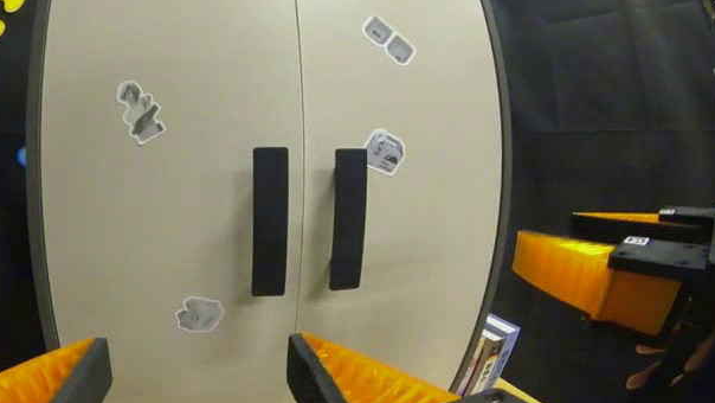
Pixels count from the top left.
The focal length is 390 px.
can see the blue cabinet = No.
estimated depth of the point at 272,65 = 31 cm.
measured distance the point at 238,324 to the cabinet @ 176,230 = 12 cm.
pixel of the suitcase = Not in view.
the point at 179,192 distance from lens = 30 cm.
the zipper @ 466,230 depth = No zipper in view.
